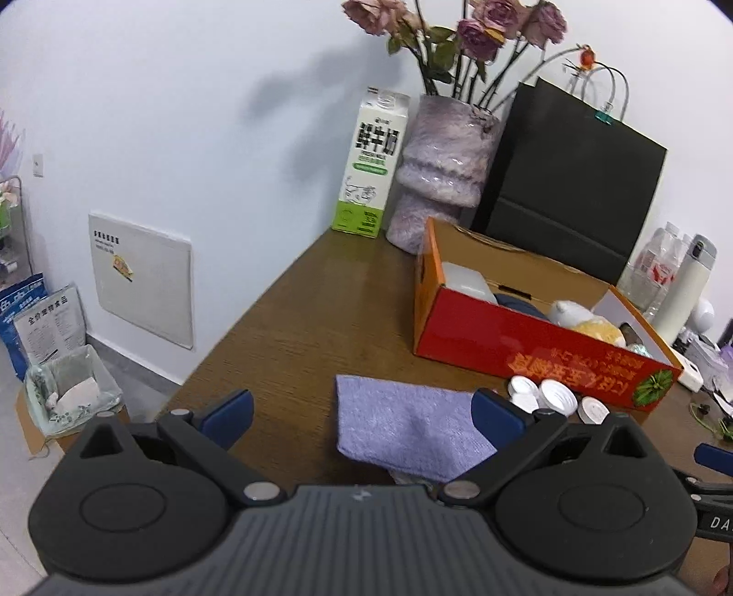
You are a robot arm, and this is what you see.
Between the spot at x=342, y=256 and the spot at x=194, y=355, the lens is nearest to the spot at x=342, y=256.
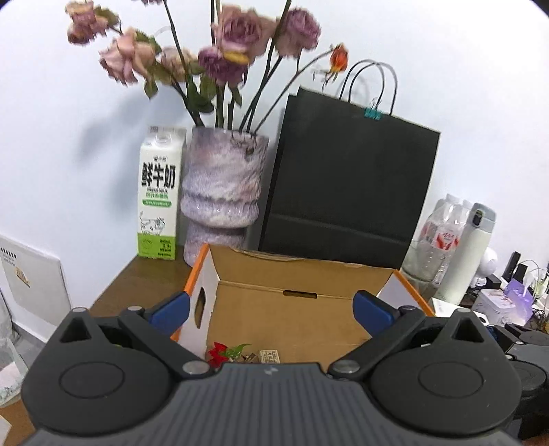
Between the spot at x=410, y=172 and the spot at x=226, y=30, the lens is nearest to the spot at x=226, y=30.
